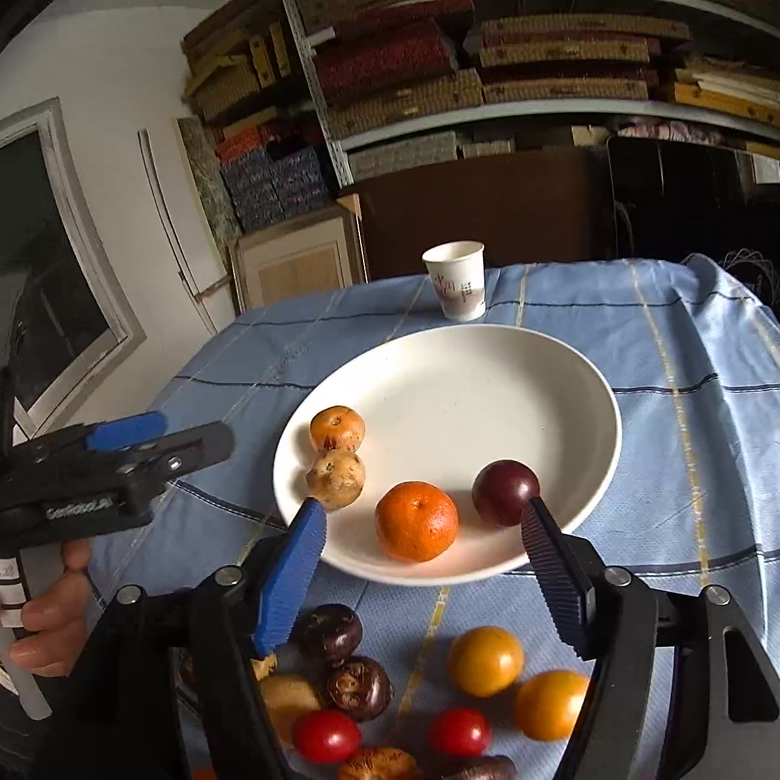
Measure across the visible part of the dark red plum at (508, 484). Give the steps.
Actual span ≈ 4.0 cm
Opposite edges: (483, 520), (523, 464)
Apparent span = sqrt((523 - 483)^2 + (520 - 464)^2) = 69 px
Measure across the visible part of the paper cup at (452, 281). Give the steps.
Actual span ≈ 6.2 cm
Opposite edges: (431, 281), (484, 281)
Apparent span = 484 - 431 = 53 px
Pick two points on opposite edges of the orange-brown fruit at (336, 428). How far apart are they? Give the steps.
Actual span ≈ 4.5 cm
Opposite edges: (309, 428), (365, 428)
Apparent span = 365 - 309 = 56 px
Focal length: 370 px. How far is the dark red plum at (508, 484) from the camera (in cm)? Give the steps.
Depth = focal length * actual span / apparent span = 370 * 4.0 / 69 = 21.4 cm
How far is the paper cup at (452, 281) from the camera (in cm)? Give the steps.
Depth = focal length * actual span / apparent span = 370 * 6.2 / 53 = 43.3 cm
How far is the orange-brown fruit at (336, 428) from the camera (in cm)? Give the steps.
Depth = focal length * actual span / apparent span = 370 * 4.5 / 56 = 29.7 cm
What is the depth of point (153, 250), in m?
1.065
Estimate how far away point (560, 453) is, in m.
0.249
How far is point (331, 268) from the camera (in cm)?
127.4
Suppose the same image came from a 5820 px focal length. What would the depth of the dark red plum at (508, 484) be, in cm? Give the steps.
Depth = focal length * actual span / apparent span = 5820 * 4.0 / 69 = 337.4 cm
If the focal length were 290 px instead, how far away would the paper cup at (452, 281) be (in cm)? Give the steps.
Depth = focal length * actual span / apparent span = 290 * 6.2 / 53 = 33.9 cm
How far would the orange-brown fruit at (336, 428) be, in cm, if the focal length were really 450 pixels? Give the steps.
Depth = focal length * actual span / apparent span = 450 * 4.5 / 56 = 36.2 cm
